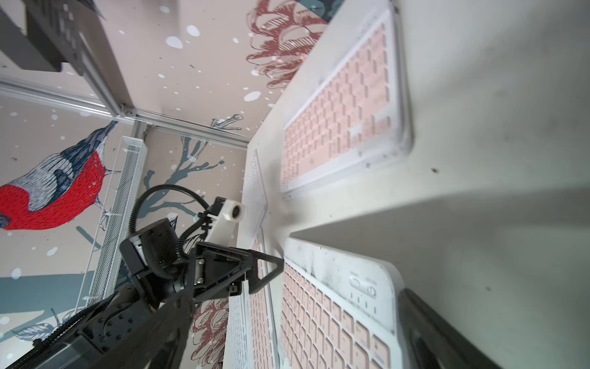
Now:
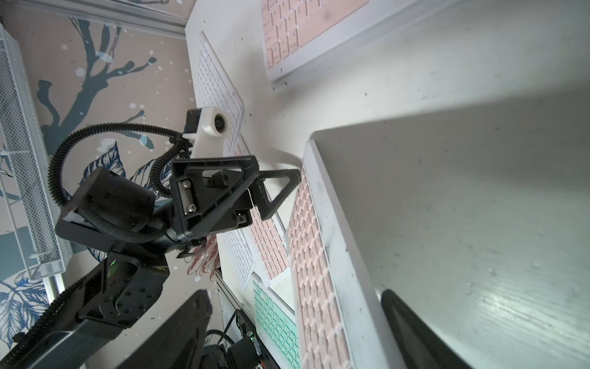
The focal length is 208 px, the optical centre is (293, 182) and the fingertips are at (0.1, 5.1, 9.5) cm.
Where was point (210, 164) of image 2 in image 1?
[220, 251]
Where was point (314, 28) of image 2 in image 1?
[306, 166]
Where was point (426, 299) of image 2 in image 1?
out of view
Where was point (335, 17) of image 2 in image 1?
[315, 163]
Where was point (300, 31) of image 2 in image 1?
[299, 165]
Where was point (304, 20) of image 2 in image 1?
[301, 159]
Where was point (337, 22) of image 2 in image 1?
[317, 166]
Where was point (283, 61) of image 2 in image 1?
[289, 182]
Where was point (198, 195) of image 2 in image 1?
[207, 271]
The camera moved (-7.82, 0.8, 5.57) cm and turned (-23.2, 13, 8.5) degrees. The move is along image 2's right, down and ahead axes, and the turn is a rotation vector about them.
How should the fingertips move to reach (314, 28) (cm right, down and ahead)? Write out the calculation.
Same point in image 1: (306, 166)
Lens distortion: small
Without the rotation = (306, 166) rotated by (23.2, -13, -8.5) degrees = (247, 74)
Shift in x = 247 - 314 = -67 px
Pixels from centre = 247 - 293 = -46 px
Depth = (focal length * move right - pixels from centre * move ahead) / shift = (208 * (-7.82) - (-46) * 5.57) / (-67) = (-1626.56 - (-256.22)) / (-67) = -1370.34 / (-67) = 20.5 cm
Right of the camera ~ 2.1 cm
Down from the camera ~ -14.2 cm
From the fingertips = (right, down, depth) - fingertips = (2.1, -14.2, 20.5) - (0.1, 5.1, 9.5) = (2.0, -19.3, 11.0) cm
If I closed now, would that point be between the fingertips? no
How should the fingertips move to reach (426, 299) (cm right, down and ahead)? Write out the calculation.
Same point in image 1: out of view, so can't triangulate
Depth ~ 17.1 cm
Right of the camera ~ 11.0 cm
Down from the camera ~ 9.0 cm
From the fingertips = (right, down, depth) - fingertips = (11.0, 9.0, 17.1) - (0.1, 5.1, 9.5) = (10.9, 3.9, 7.6) cm
If I closed now, would that point be between the fingertips? no
